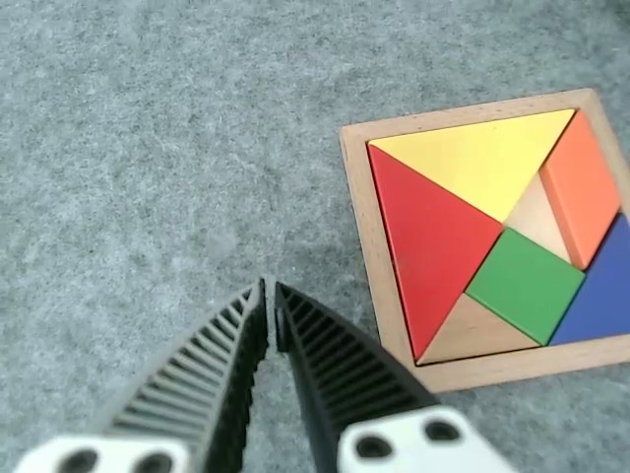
Depth estimate for the surface at (x=371, y=182), please. A rough figure will do. Say it as you would aloud.
Nineteen centimetres.

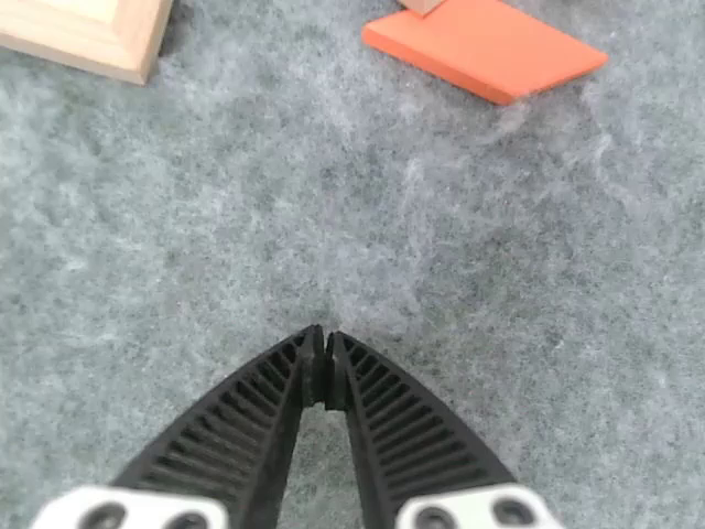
Depth estimate for the surface at (x=203, y=149), please. A rough figure will do. Say it as you would aloud.
Thirteen centimetres.

